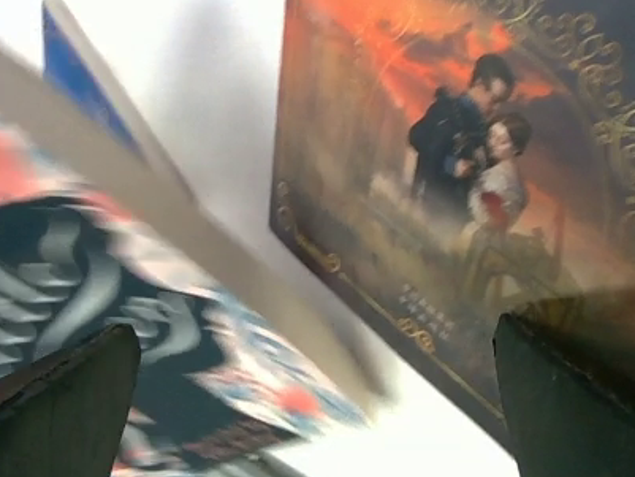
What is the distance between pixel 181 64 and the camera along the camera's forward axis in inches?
10.17

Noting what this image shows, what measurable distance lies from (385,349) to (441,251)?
0.261ft

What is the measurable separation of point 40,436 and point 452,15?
0.358 feet

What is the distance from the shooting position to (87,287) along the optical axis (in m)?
0.19

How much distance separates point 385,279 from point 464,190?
0.145ft

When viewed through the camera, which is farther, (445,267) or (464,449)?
(464,449)

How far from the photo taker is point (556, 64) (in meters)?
0.11

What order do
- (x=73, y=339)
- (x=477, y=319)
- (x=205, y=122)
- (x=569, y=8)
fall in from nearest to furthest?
(x=569, y=8), (x=477, y=319), (x=73, y=339), (x=205, y=122)

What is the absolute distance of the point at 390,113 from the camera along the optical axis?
0.15m

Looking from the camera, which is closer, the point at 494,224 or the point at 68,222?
the point at 494,224

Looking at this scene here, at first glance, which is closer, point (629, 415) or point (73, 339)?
point (629, 415)

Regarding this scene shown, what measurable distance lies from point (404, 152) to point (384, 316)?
0.176 ft

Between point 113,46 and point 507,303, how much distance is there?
23.6 centimetres

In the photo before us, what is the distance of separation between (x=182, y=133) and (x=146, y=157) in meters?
0.04

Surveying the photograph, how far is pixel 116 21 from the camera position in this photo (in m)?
0.29

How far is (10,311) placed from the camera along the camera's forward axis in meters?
0.19

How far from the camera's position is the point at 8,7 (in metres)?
0.39

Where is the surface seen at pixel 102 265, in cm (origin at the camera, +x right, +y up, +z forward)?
(-6.1, -0.8, 18.0)

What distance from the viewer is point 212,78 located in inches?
9.63

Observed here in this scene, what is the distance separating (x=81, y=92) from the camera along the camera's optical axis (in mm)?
335

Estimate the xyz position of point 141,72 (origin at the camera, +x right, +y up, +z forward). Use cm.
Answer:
(-8.0, 7.6, 28.8)

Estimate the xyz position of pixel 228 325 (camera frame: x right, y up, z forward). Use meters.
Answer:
(-0.027, -0.027, 0.192)

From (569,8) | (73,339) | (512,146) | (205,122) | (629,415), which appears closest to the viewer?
(629,415)
